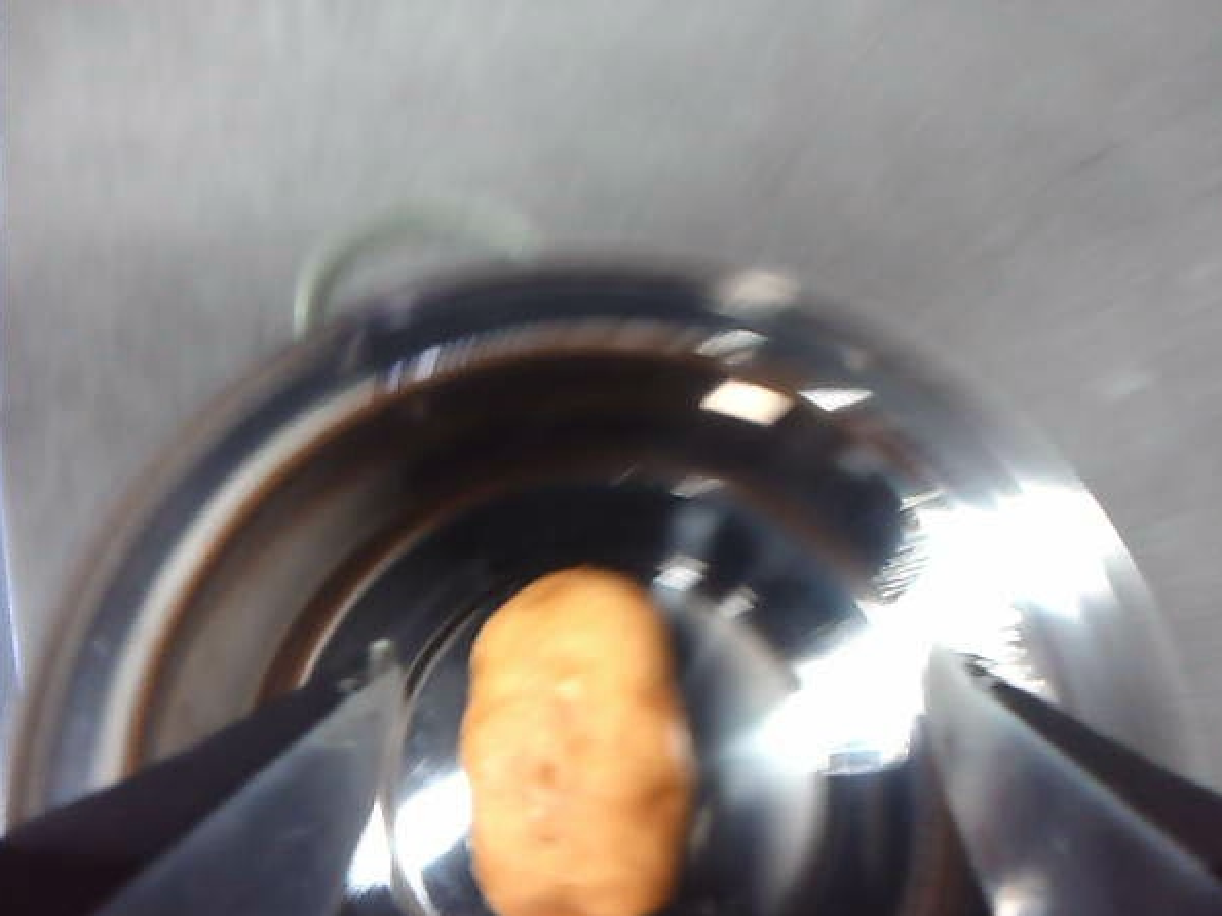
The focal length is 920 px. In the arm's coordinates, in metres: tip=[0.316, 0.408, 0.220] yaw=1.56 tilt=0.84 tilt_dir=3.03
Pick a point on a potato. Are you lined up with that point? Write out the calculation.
Potato: at (576, 756)
Where the gripper would land if it went straight down: (617, 779)
Offset right in the picture ≈ -0.010 m
Offset up in the picture ≈ 0.005 m
Picture right, in the arm's axes = (cos(yaw), sin(yaw)) = (cos(1.56), sin(1.56)) = (0.011, 1.000)
Picture up, in the arm's axes = (-sin(yaw), cos(yaw)) = (-1.000, 0.011)
Move = offset right × picture right + offset up × picture up = -0.010 × (0.011, 1.000) + 0.005 × (-1.000, 0.011) = (-0.005, -0.010) m
Target = tip + move = (0.316, 0.408) + (-0.005, -0.010) = (0.311, 0.398) m
Distance to move = √((-0.005)² + (-0.010)²) = 0.011 m
Lined up (within 0.02 m)? 0.011 < 0.02, so yes
